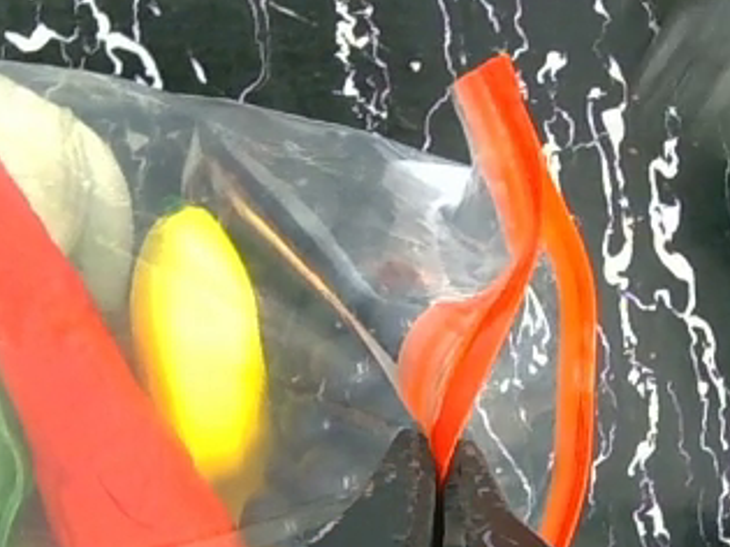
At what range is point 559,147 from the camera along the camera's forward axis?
460 mm

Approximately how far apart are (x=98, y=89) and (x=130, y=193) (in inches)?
1.61

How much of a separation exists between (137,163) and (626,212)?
25.5cm

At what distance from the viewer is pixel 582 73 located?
0.470m

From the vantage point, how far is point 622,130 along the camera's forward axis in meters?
0.480

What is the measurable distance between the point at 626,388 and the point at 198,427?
293 millimetres

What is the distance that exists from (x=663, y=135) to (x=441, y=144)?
146 millimetres

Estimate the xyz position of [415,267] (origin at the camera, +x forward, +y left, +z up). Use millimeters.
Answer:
(405, -23, 2)

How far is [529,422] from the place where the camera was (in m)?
0.427

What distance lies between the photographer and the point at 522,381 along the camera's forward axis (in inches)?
16.87

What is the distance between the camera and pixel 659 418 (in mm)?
477

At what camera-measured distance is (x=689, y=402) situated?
1.603ft

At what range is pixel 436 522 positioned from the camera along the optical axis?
107 mm

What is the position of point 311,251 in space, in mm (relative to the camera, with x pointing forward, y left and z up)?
(392, 22, 9)

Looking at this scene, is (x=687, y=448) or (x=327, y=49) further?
(x=687, y=448)

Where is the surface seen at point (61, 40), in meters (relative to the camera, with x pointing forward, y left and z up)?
(0.356, 0.112, 0.086)

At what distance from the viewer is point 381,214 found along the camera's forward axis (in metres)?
0.407

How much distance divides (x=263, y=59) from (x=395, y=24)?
0.068 meters

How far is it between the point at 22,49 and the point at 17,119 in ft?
0.097
